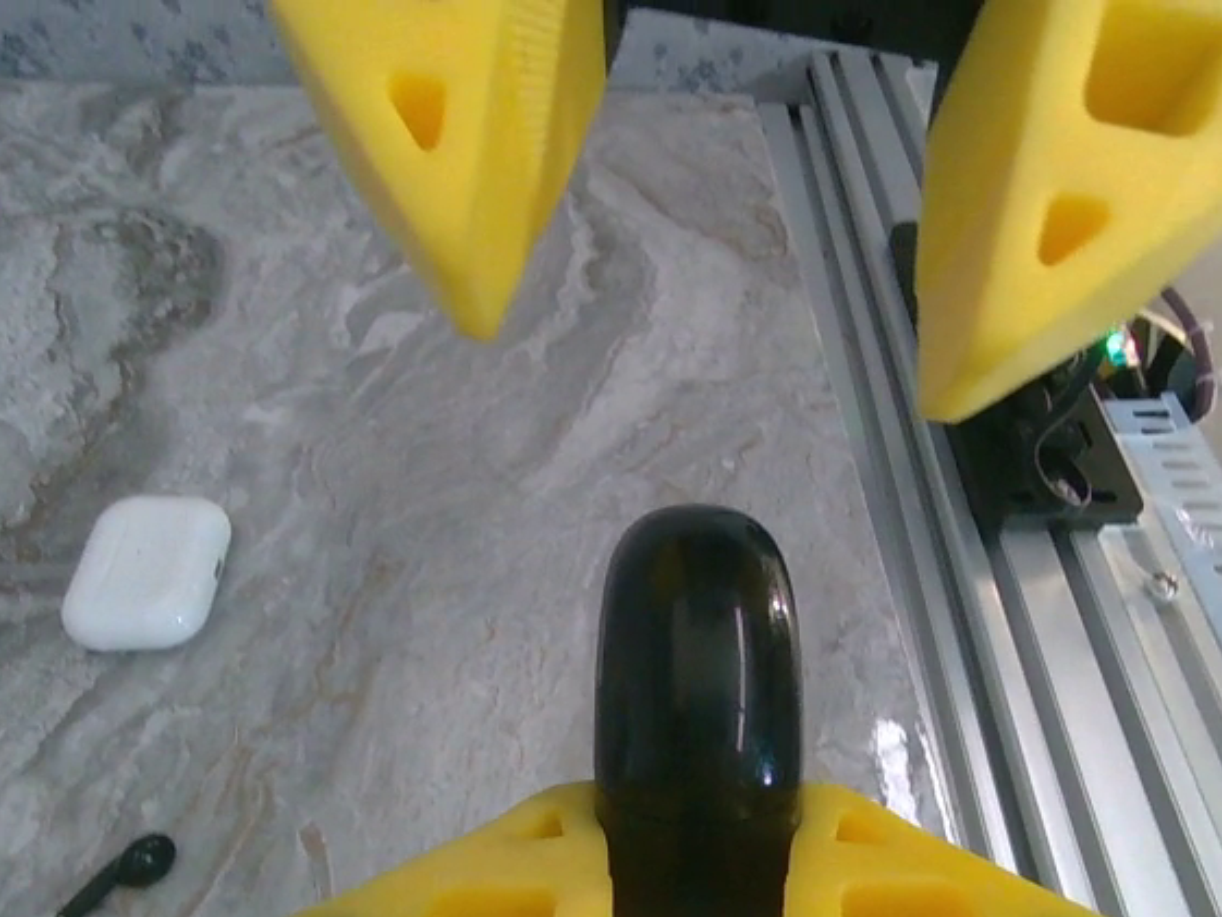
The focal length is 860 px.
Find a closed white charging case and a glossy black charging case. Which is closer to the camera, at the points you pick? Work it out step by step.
Closed white charging case: pixel (149, 569), depth: about 28.8 cm
Glossy black charging case: pixel (695, 728), depth: about 7.2 cm
Comparison: 7.2 < 28.8
Closer: glossy black charging case
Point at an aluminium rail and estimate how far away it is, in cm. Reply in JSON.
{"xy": [1003, 654], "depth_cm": 30.7}
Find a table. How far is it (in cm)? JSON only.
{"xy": [303, 434], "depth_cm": 35.0}
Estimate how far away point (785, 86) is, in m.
0.59
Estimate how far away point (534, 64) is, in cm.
7.8
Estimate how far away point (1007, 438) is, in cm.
34.9
